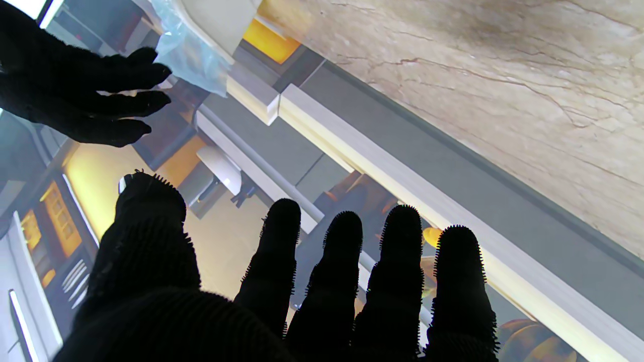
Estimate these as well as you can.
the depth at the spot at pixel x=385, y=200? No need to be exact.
~46 cm.
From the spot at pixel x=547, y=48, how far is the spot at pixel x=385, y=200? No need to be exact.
~30 cm.
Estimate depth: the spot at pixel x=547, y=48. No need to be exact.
~19 cm.
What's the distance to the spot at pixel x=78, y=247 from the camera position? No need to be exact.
~65 cm.
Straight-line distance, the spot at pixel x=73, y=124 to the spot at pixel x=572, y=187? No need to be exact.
~52 cm.
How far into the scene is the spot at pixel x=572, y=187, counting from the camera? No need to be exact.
~33 cm.
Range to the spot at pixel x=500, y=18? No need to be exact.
~19 cm.
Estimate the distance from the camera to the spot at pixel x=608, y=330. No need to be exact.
~34 cm.
